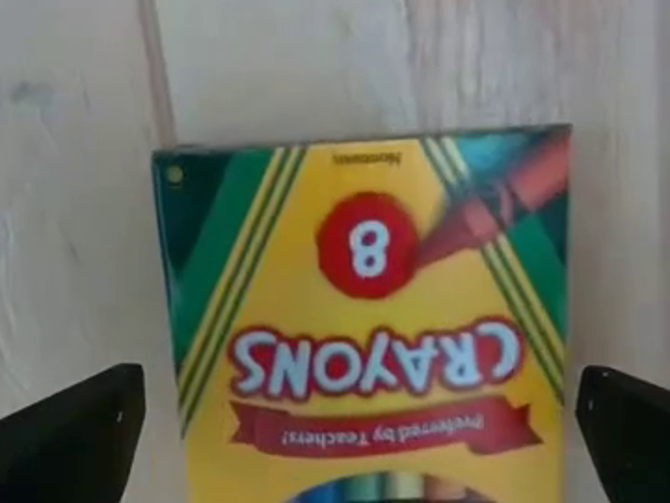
Q1. Find the distance between point (x=92, y=395) and the yellow-and-green crayon box at pixel (x=360, y=338). A rough figure will do.
A1. I get 4 centimetres.

Q2. Find the distance between point (x=579, y=64) and the camera. A rough figure will do.
A2. It's 11 centimetres away.

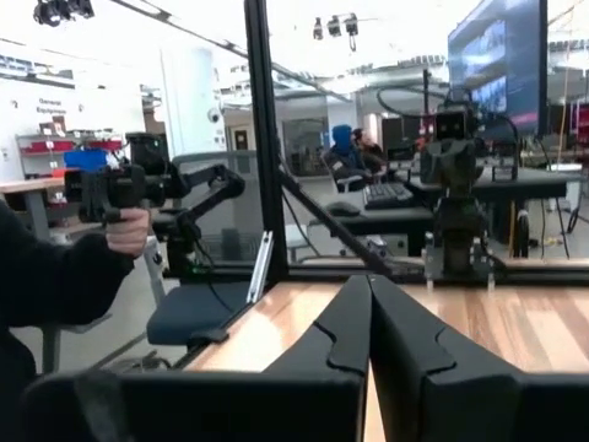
Q3. Find the distance between point (x=301, y=269) and the dark sleeve at pixel (x=10, y=276). A rough figure will do.
A3. I get 49 centimetres.

Q4. Find the distance between the dark sleeve at pixel (x=10, y=276) and the camera. A rough figure will do.
A4. It's 57 centimetres away.

